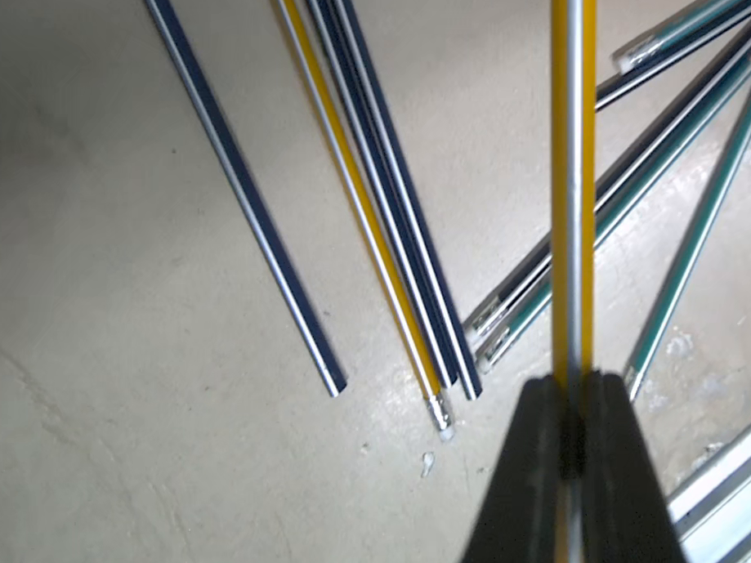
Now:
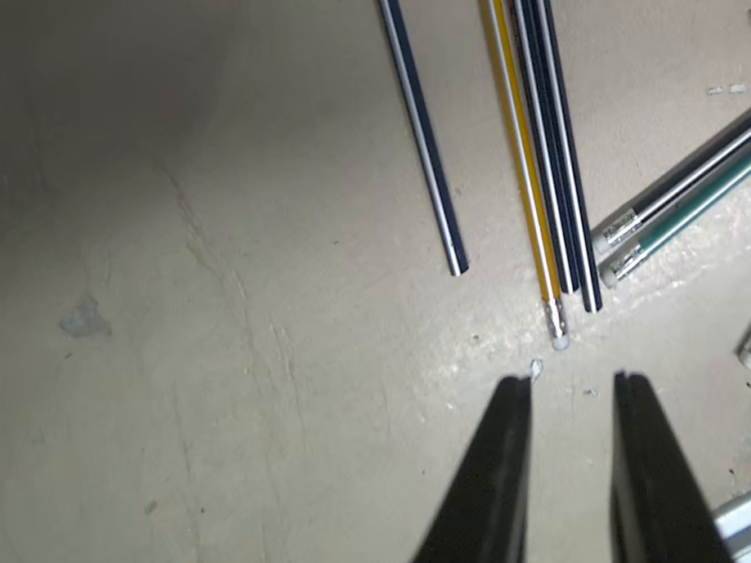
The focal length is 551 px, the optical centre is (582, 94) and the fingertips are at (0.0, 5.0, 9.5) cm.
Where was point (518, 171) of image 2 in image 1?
[382, 283]
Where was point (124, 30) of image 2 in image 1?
out of view
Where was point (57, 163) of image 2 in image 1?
out of view
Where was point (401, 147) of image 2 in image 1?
[261, 283]
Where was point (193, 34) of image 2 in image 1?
[14, 213]
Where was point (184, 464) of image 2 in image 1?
out of view
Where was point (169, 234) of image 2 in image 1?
[20, 418]
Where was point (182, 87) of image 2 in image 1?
[12, 268]
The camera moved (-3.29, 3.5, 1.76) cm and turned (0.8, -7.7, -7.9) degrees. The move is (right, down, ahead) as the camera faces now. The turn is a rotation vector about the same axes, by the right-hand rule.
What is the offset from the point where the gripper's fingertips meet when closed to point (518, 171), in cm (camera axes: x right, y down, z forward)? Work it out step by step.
In image 1: (382, 283)
Lens distortion: small, but non-square pixels can throw off triangulation
Depth by eye ≈ 20.1 cm
Right of the camera ≈ -2.3 cm
Down from the camera ≈ 2.6 cm
From the fingertips = (right, down, depth) - fingertips = (-2.3, 2.6, 20.1) - (0.0, 5.0, 9.5) = (-2.3, -2.4, 10.6) cm
Between the fingers? no
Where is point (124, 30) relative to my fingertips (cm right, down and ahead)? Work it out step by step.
In image 1: out of view, so can't triangulate
Depth by eye ≈ 18.6 cm
Right of the camera ≈ -15.5 cm
Down from the camera ≈ -2.0 cm
From the fingertips = (right, down, depth) - fingertips = (-15.5, -2.0, 18.6) - (0.0, 5.0, 9.5) = (-15.5, -7.0, 9.1) cm
Between the fingers? no
